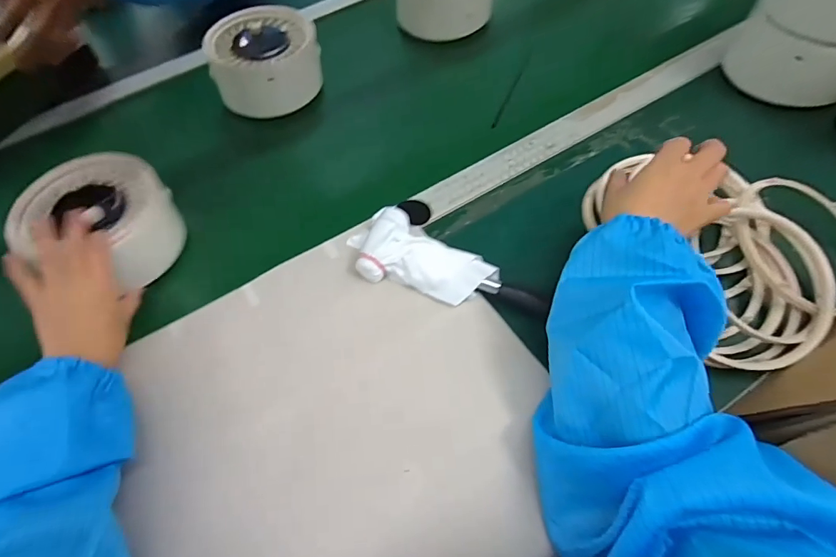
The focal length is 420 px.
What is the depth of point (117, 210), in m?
0.401
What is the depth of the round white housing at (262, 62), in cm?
57.5
